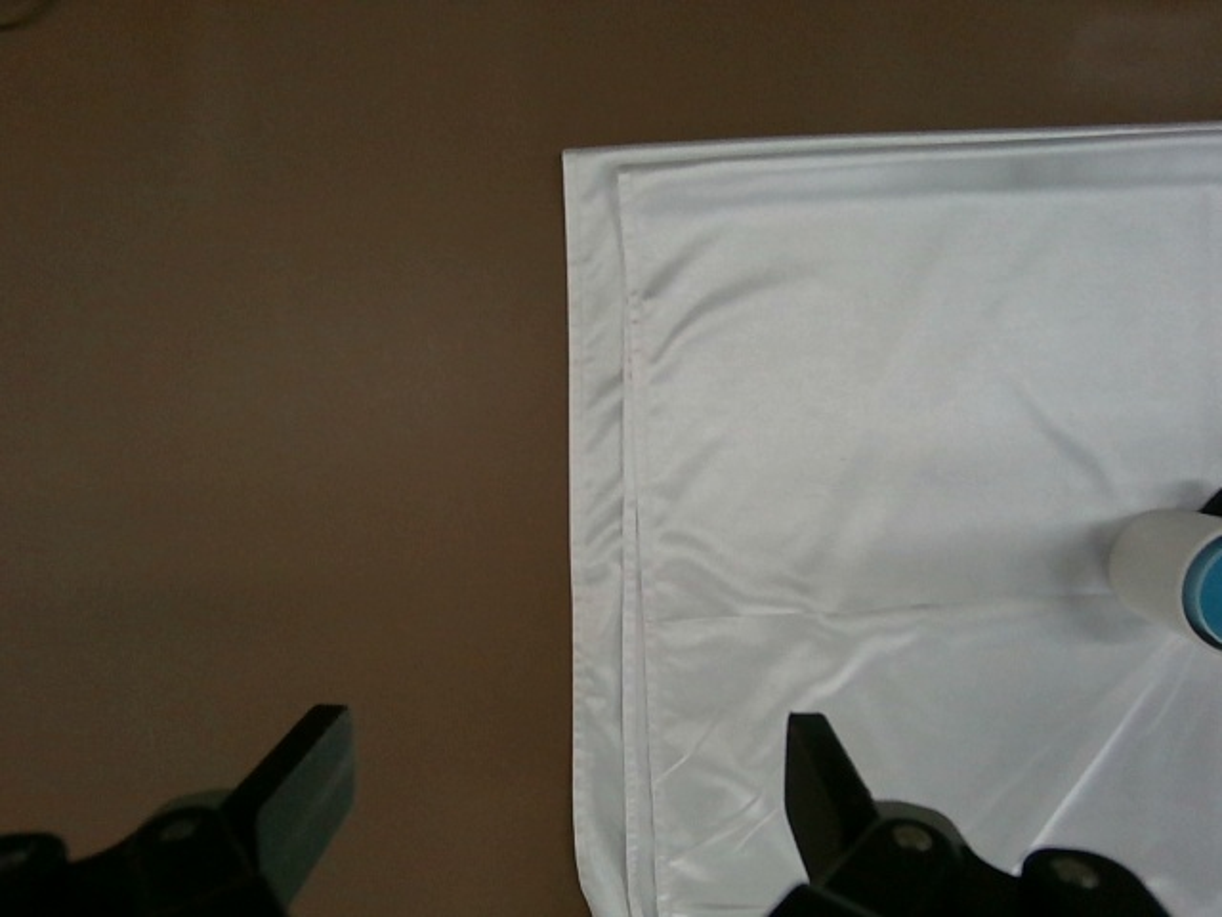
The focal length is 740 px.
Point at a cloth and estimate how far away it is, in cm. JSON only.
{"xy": [888, 373], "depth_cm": 57.0}
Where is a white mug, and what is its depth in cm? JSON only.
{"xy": [1165, 564], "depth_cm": 50.6}
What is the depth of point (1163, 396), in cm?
55.8
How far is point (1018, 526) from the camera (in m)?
0.57
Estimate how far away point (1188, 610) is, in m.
0.49
